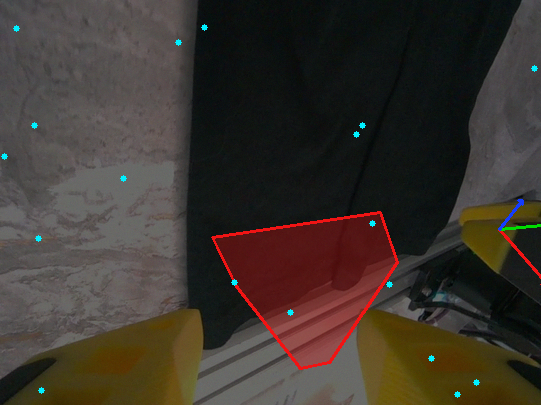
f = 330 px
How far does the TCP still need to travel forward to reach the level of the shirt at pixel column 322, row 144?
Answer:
105mm or so.
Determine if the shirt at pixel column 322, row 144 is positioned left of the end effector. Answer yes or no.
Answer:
No.
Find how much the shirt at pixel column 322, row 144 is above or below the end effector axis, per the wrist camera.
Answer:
23mm up in the wrist view.
